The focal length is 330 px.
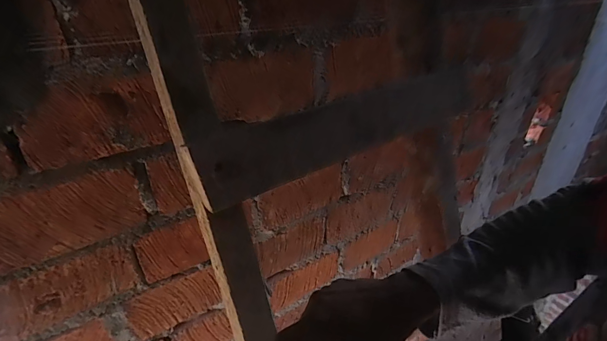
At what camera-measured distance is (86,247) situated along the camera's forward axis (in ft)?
1.565

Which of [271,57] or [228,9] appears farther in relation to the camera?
[271,57]

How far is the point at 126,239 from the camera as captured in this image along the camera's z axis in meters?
0.506

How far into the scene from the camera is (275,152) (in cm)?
33.9

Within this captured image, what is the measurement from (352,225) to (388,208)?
12.8cm

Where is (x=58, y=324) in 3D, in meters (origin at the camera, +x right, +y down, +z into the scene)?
(-0.373, 0.233, 0.498)

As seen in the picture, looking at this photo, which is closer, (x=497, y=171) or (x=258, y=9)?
(x=258, y=9)

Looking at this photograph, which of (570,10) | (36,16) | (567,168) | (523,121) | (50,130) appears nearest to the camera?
(36,16)

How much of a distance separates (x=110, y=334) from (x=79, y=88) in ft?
1.353

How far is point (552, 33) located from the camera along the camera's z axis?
990 mm

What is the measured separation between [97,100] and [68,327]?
36.0 centimetres

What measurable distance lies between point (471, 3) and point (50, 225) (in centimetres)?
90.4

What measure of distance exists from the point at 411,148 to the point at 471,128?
53.8 cm

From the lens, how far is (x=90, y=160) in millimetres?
433

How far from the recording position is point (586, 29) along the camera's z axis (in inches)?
43.62

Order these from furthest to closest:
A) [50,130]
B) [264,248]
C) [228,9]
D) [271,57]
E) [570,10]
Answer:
[570,10] → [264,248] → [271,57] → [228,9] → [50,130]

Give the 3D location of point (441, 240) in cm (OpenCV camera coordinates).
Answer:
(24.5, 12.6, 58.4)

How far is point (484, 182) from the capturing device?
3.877 ft

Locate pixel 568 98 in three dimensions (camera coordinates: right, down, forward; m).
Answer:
(1.024, -0.277, 1.265)

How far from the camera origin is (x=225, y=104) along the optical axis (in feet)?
1.661

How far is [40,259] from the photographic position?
448mm

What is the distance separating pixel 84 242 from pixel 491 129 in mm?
1120
